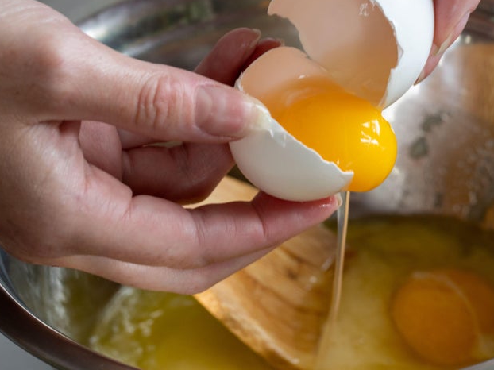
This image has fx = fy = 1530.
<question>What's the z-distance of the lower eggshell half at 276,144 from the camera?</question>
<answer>approximately 393 mm</answer>
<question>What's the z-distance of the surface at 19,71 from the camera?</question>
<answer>approximately 367 mm</answer>
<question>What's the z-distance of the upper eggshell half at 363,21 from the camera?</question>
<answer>approximately 429 mm</answer>
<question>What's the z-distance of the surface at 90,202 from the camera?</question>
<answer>approximately 379 mm</answer>
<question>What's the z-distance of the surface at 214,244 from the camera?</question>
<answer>approximately 395 mm</answer>
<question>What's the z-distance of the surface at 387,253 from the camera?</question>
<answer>approximately 518 mm</answer>
